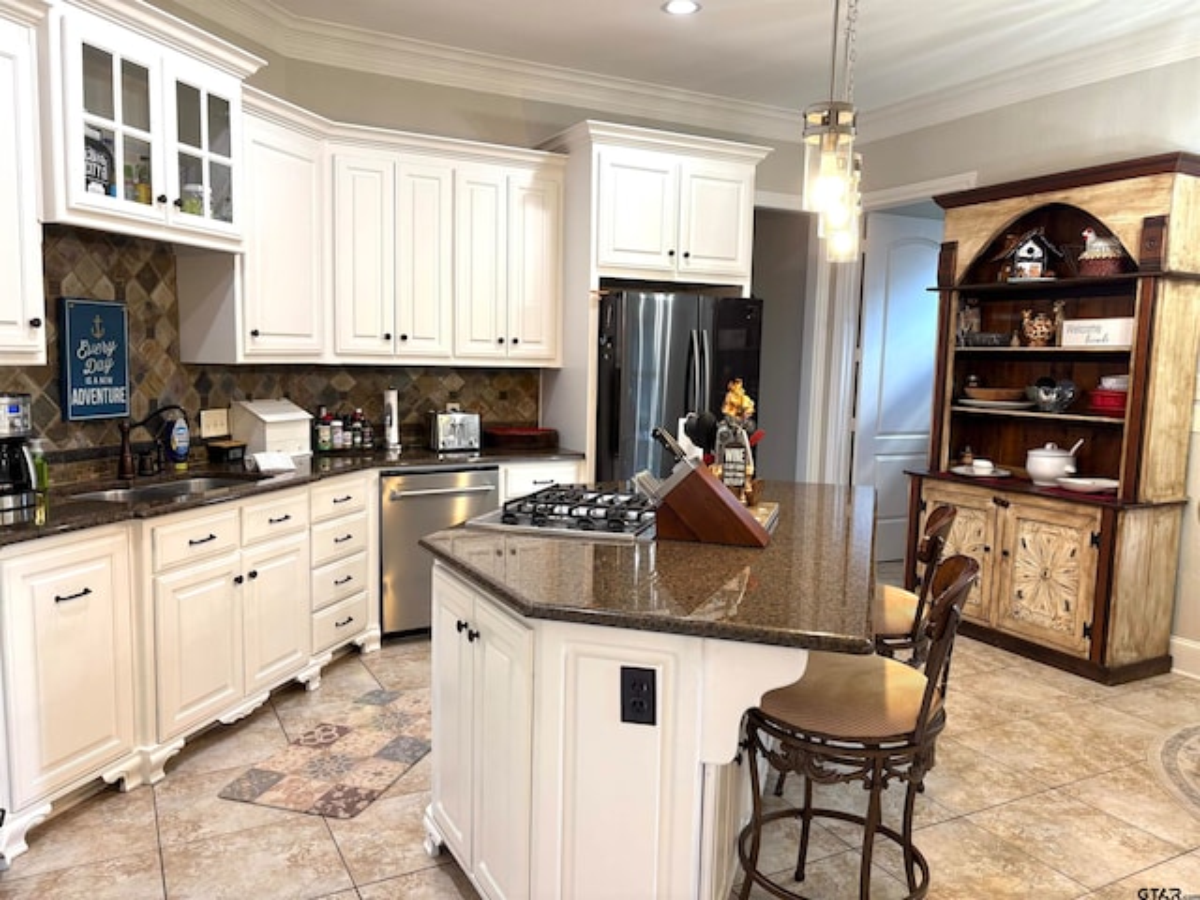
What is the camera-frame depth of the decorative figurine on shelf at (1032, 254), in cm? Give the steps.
Opposite edges: (993, 258), (1063, 258)
Real size across the view ≈ 35.3 cm
Apparent size = 1063 − 993 = 70 px
Focal length ≈ 870 px
Distance from the camera = focal length × real size ÷ apparent size = 870 × 35.3 ÷ 70 = 438.7 cm
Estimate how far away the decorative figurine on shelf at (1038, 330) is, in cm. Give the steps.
Opposite edges: (1037, 311), (1037, 347)
Real size across the view ≈ 18.7 cm
Apparent size = 347 − 311 = 36 px
Distance from the camera = focal length × real size ÷ apparent size = 870 × 18.7 ÷ 36 = 451.9 cm
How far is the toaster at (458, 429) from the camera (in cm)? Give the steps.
Opposite edges: (430, 432), (481, 432)
Real size across the view ≈ 26.7 cm
Apparent size = 481 − 430 = 51 px
Distance from the camera = focal length × real size ÷ apparent size = 870 × 26.7 ÷ 51 = 455.5 cm
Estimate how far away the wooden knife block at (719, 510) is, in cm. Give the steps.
Opposite edges: (655, 534), (769, 534)
Real size across the view ≈ 31.3 cm
Apparent size = 769 − 655 = 114 px
Distance from the camera = focal length × real size ÷ apparent size = 870 × 31.3 ÷ 114 = 238.9 cm
